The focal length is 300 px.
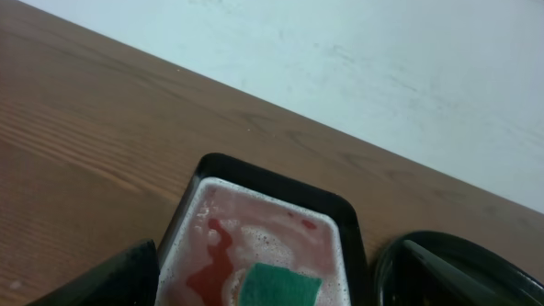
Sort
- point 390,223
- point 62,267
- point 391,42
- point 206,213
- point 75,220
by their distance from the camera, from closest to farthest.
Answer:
point 62,267 < point 75,220 < point 206,213 < point 390,223 < point 391,42

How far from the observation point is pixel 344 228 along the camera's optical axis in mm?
357

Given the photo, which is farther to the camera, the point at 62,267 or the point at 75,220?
the point at 75,220

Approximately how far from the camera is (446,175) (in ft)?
2.119

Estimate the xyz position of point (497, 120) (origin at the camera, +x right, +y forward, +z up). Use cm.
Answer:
(44.4, 57.4, 6.3)

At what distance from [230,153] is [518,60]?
527 millimetres

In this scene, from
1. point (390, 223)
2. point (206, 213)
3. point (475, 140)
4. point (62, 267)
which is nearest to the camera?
point (62, 267)

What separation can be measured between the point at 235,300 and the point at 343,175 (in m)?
0.286

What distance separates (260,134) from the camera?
486 mm

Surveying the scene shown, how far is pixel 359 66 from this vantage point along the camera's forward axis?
538 mm

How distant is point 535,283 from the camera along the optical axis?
39.6cm

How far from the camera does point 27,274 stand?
0.212 m

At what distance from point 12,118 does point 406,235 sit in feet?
1.577

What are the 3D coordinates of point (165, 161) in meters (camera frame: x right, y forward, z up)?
(-0.126, 0.356, -0.010)

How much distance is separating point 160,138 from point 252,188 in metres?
0.139

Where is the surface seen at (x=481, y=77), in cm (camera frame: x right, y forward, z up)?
(38.2, 53.2, 13.8)

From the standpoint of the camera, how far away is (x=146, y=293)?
0.089 m

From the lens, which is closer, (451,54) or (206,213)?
(206,213)

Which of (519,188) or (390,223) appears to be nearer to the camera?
(390,223)

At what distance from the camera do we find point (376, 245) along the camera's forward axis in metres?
0.375

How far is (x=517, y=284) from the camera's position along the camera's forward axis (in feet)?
1.296

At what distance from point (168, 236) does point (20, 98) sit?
0.850 ft

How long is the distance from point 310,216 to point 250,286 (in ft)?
0.465
